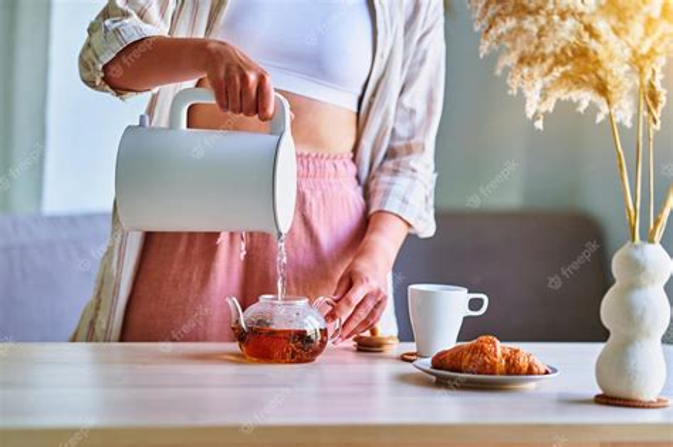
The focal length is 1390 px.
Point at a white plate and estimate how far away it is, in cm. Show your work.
Location: (482, 378)
Edges: (413, 365), (557, 375)
Span in pixels = sqrt((557 - 413)**2 + (375 - 365)**2) = 144 px
Physical span ~ 17.7 cm
Distance from the camera = focal length * physical span / span in pixels = 1390 * 17.7 / 144 = 170.9 cm
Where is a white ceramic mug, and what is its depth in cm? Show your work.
Location: (439, 315)
Edges: (416, 351), (464, 288)
Span in pixels = sqrt((464 - 416)**2 + (351 - 288)**2) = 79 px
Physical span ~ 11.0 cm
Distance from the camera = focal length * physical span / span in pixels = 1390 * 11.0 / 79 = 193.5 cm
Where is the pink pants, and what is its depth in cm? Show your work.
Location: (223, 273)
Edges: (124, 324), (362, 199)
Span in pixels = sqrt((362 - 124)**2 + (324 - 199)**2) = 269 px
Physical span ~ 41.6 cm
Distance from the camera = focal length * physical span / span in pixels = 1390 * 41.6 / 269 = 215.0 cm
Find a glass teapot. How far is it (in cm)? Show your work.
Location: (281, 328)
Edges: (232, 327), (340, 331)
Span in pixels = sqrt((340 - 232)**2 + (331 - 327)**2) = 108 px
Physical span ~ 14.5 cm
Distance from the camera = focal length * physical span / span in pixels = 1390 * 14.5 / 108 = 186.6 cm
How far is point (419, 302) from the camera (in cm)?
194.9
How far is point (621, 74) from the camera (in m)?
1.663
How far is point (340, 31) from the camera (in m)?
2.222
